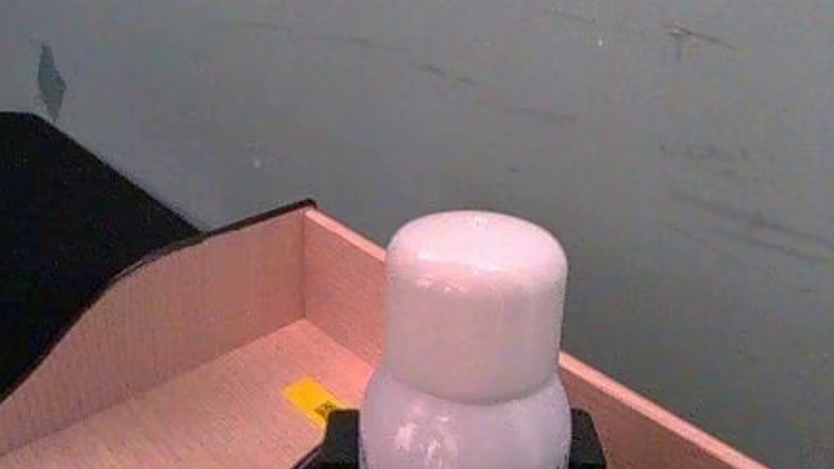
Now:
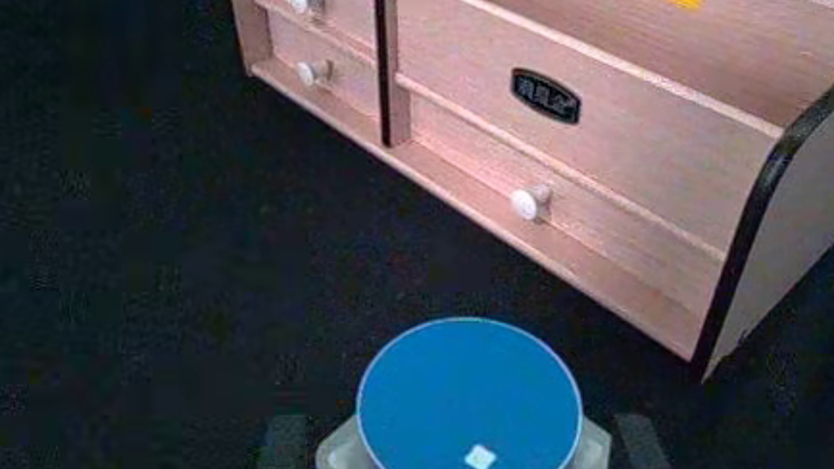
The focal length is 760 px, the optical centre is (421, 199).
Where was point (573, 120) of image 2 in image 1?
out of view
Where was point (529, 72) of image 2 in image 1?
out of view
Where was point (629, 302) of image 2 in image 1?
out of view
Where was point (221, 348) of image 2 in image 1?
out of view
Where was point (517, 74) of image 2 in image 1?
out of view
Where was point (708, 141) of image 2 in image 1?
out of view
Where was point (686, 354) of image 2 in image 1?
out of view
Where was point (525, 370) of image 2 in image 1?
out of view
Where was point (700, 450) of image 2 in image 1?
out of view
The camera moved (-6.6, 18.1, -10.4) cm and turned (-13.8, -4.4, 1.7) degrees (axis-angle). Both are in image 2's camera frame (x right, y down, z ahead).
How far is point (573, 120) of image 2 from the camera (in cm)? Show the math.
Match in image 1: out of view, so can't triangulate
Depth ≈ 26.0 cm
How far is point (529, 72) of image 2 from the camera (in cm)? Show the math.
Match in image 1: out of view, so can't triangulate
Depth ≈ 26.4 cm
